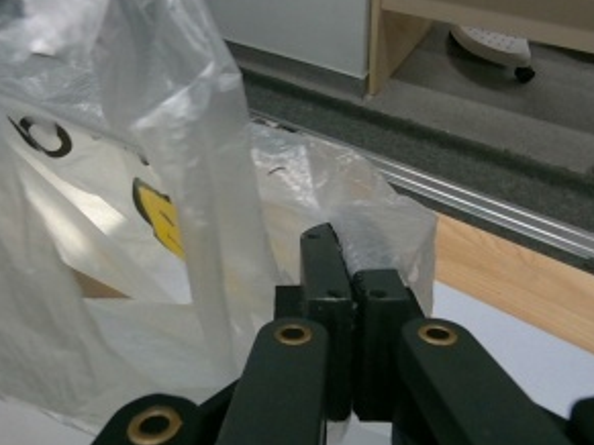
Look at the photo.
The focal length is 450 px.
Input: In terms of depth, which comes first from the camera: the spot at pixel (274, 1) or the spot at pixel (411, 192)?
A: the spot at pixel (274, 1)
B: the spot at pixel (411, 192)
Output: B: the spot at pixel (411, 192)
Input: Depth to the spot at pixel (358, 294), please.
A: 0.15 metres
B: 0.04 metres
C: 0.02 metres
D: 0.08 metres
Output: D: 0.08 metres
Input: Of the spot at pixel (592, 382) and the spot at pixel (392, 121), which has the smaller depth?
A: the spot at pixel (392, 121)
B: the spot at pixel (592, 382)
Output: B: the spot at pixel (592, 382)
